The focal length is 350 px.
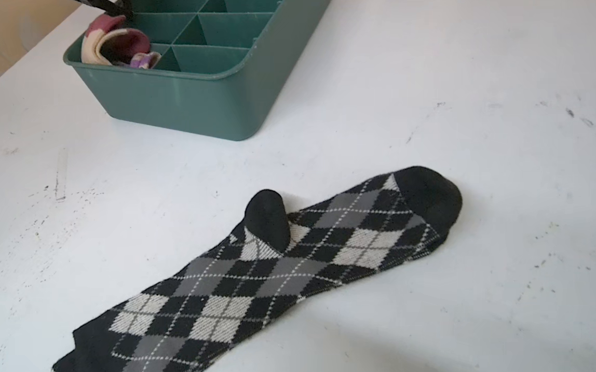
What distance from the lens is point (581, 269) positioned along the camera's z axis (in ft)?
0.842

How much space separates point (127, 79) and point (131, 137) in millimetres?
81

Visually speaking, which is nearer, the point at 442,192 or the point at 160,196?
the point at 442,192

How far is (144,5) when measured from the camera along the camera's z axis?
1.455ft

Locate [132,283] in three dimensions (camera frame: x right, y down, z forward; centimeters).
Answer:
(-14.3, 7.9, 27.8)

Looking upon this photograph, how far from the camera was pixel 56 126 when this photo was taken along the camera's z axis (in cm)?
42.9

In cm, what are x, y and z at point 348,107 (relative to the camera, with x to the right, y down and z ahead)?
(4.7, -7.3, 37.7)

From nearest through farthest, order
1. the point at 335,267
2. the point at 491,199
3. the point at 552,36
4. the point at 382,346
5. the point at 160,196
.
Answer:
the point at 382,346, the point at 335,267, the point at 491,199, the point at 160,196, the point at 552,36

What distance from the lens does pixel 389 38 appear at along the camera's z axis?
17.17 inches

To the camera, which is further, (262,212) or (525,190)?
(525,190)

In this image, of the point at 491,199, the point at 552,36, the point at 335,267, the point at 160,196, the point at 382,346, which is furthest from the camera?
the point at 552,36

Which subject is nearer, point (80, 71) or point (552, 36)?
point (80, 71)

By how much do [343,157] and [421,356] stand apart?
0.551 ft

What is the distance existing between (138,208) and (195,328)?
0.465ft

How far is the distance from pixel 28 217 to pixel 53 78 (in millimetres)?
277

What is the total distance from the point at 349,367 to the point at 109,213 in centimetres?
25.8

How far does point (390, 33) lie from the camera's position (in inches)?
17.39

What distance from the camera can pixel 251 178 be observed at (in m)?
0.335

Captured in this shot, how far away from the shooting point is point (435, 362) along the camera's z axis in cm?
22.8

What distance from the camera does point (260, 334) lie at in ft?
0.805

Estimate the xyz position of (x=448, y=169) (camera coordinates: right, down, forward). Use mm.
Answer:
(119, -11, 316)

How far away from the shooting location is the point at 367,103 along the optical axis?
1.233ft

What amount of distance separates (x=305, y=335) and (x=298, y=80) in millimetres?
270
